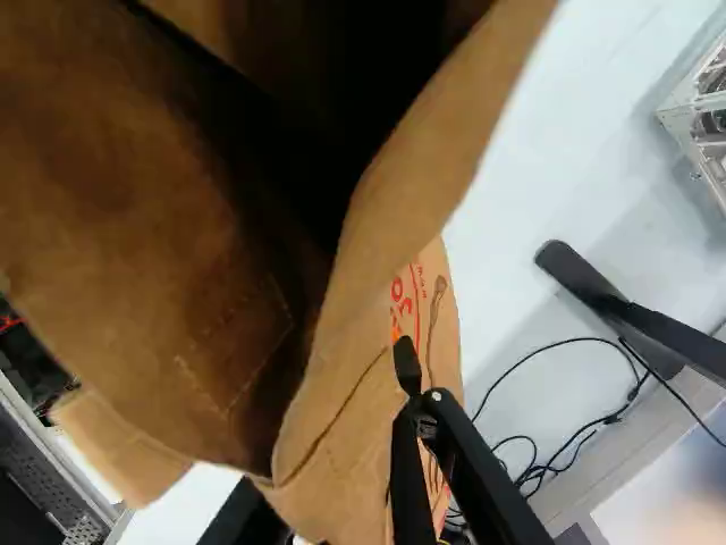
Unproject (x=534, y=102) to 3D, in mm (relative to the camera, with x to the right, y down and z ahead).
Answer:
(293, -326, 483)

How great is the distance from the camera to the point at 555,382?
28.35 inches

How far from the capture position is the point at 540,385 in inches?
28.38

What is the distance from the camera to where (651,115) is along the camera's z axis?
19.70 inches

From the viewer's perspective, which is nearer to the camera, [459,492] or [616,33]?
[459,492]

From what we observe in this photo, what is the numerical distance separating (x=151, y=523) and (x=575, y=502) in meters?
1.277

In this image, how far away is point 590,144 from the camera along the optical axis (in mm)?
514

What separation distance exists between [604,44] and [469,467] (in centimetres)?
70.9

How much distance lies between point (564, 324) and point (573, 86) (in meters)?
0.499

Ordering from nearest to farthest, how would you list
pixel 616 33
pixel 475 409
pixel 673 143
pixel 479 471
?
pixel 479 471
pixel 616 33
pixel 673 143
pixel 475 409

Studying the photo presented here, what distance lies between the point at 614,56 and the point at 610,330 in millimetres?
592

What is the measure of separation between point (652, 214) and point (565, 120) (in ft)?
0.980

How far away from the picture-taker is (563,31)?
0.446m

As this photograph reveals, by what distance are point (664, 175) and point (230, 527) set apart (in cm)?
84.8

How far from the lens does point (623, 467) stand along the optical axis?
726mm

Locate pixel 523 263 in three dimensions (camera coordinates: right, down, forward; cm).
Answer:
(33.4, -4.3, 59.6)

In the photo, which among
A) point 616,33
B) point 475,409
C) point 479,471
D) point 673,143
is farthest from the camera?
point 475,409

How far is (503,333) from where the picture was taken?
655 mm

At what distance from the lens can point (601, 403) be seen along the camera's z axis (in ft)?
2.497

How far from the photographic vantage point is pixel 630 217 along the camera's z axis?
1.871ft

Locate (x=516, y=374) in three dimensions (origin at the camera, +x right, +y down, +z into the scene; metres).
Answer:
(0.376, 0.235, 0.702)

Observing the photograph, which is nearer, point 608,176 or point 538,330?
point 608,176

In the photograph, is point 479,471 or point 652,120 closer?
point 479,471
